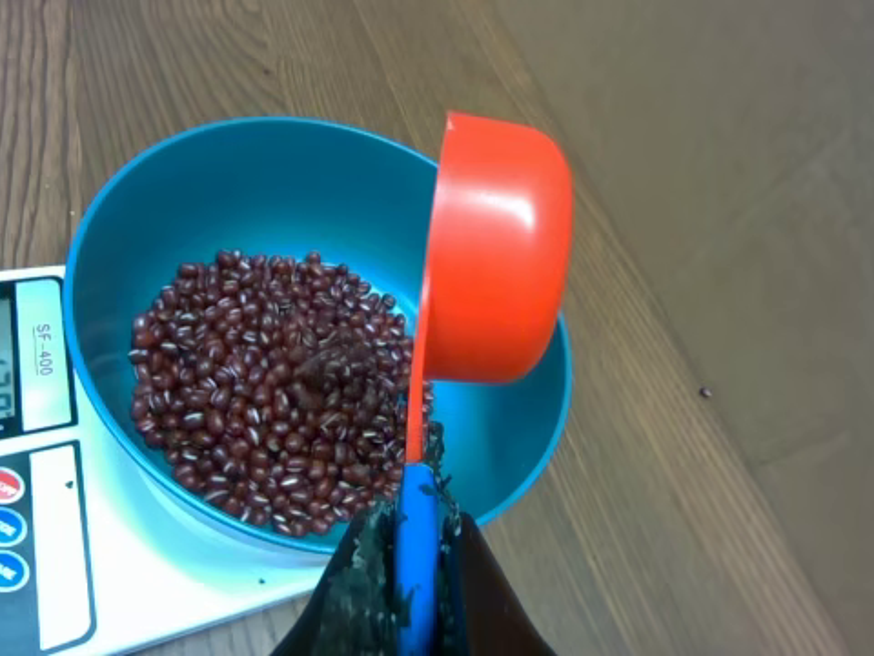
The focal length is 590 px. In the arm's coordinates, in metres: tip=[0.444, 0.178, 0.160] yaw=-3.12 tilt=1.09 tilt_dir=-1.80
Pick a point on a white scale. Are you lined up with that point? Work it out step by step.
White scale: at (30, 553)
Spot straight below the gripper: (237, 648)
Error right in the image ≈ -0.075 m
Error up in the image ≈ 0.022 m
Image right, in the arm's axes = (cos(yaw), sin(yaw)) = (cos(-3.12), sin(-3.12)) = (-1.000, -0.022)
Image up, in the arm's axes = (-sin(yaw), cos(yaw)) = (0.022, -1.000)
Move = error right · image right + error up · image up = -0.075 · (-1.000, -0.022) + 0.022 · (0.022, -1.000) = (0.075, -0.020) m
New position = tip + move = (0.444, 0.178) + (0.075, -0.020) = (0.519, 0.158) m
Length of the move = √(0.075² + (-0.020)²) = 0.078 m
Lined up (within 0.02 m)? 0.078 ≥ 0.02, so no
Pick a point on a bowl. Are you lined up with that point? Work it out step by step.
Bowl: at (268, 184)
Spot straight below the gripper: (237, 648)
Error right in the image ≈ -0.033 m, after correcting for the viewing angle (in raw pixels, the point is right of the landing spot)
Error up in the image ≈ 0.162 m
Image right, in the arm's axes = (cos(yaw), sin(yaw)) = (cos(-3.12), sin(-3.12)) = (-1.000, -0.022)
Image up, in the arm's axes = (-sin(yaw), cos(yaw)) = (0.022, -1.000)
Move = error right · image right + error up · image up = -0.033 · (-1.000, -0.022) + 0.162 · (0.022, -1.000) = (0.037, -0.161) m
New position = tip + move = (0.444, 0.178) + (0.037, -0.161) = (0.481, 0.017) m
Length of the move = √(0.037² + (-0.161)²) = 0.165 m
Lined up (within 0.02 m)? 0.165 ≥ 0.02, so no
